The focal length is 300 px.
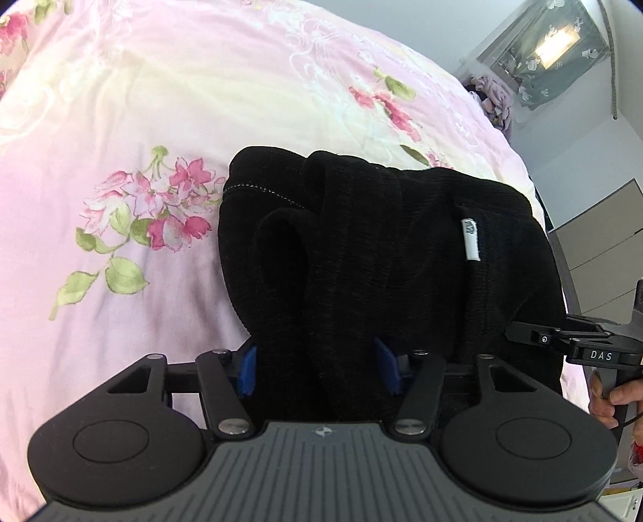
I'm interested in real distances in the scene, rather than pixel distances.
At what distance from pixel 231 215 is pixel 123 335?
0.326 feet

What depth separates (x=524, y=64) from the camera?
1.44 m

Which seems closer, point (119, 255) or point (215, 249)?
point (119, 255)

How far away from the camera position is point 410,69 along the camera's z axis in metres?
0.52

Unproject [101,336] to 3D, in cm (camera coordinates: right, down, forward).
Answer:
(-13.5, 4.0, 14.0)

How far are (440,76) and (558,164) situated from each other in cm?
266.9

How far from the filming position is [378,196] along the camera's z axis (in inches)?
5.55

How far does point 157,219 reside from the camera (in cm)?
18.3

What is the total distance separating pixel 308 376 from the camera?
0.13 m

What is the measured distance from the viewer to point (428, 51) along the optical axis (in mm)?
1494

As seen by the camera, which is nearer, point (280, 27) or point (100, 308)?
point (100, 308)

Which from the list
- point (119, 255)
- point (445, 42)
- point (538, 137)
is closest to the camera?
point (119, 255)

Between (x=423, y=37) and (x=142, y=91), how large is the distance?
191.9 centimetres

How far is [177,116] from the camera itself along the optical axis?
0.710 ft

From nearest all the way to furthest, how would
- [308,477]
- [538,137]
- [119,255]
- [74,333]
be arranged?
[308,477], [74,333], [119,255], [538,137]

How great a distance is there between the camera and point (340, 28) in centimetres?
46.2

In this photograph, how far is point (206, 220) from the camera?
203 mm

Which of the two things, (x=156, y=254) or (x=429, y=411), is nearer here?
(x=429, y=411)

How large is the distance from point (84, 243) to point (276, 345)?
147 mm

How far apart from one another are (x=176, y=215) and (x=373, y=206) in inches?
5.48

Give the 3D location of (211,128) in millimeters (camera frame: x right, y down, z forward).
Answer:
(-100, -126, 229)

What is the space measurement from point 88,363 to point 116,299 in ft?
0.15

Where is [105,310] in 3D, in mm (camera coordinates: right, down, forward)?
(-134, 25, 146)
